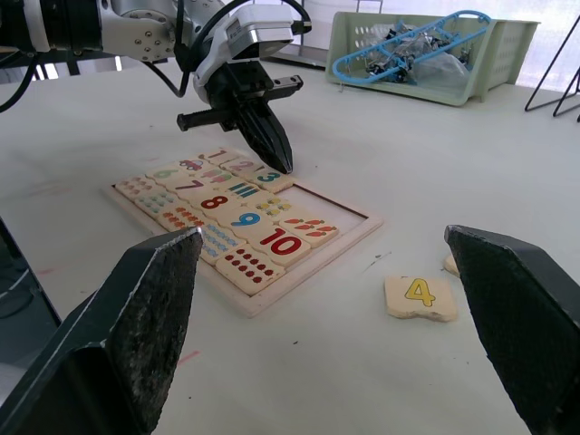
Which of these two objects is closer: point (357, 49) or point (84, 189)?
point (84, 189)

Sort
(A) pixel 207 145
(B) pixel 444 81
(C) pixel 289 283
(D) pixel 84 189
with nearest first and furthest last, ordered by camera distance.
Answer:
(C) pixel 289 283 < (D) pixel 84 189 < (A) pixel 207 145 < (B) pixel 444 81

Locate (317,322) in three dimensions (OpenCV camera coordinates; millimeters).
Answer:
(14, 54, 182)

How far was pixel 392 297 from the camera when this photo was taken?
19.4 centimetres

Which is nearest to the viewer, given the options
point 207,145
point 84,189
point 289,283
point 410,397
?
point 410,397

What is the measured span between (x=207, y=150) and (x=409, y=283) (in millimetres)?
254

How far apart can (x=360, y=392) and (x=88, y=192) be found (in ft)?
0.871

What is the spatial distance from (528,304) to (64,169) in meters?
0.378

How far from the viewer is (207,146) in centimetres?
38.4

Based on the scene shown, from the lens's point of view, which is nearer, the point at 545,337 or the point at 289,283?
the point at 545,337

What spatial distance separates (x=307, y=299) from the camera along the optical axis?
19.5 centimetres

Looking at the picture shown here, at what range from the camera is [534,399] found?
68mm

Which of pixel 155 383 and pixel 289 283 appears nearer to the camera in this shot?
pixel 155 383

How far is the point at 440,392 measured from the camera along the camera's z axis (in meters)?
0.149

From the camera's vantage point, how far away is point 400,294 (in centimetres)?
19.5

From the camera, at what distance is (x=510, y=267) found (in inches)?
2.87

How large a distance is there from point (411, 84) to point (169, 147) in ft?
1.392

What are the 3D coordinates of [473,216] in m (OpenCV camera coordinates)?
(0.139, 0.000, 0.268)

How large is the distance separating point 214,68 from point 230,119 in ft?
0.154

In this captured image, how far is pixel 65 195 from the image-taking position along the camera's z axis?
294 millimetres

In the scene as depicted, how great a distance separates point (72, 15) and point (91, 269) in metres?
0.218

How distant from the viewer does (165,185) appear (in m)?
0.299

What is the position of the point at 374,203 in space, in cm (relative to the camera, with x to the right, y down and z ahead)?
(6.7, -1.0, 28.3)
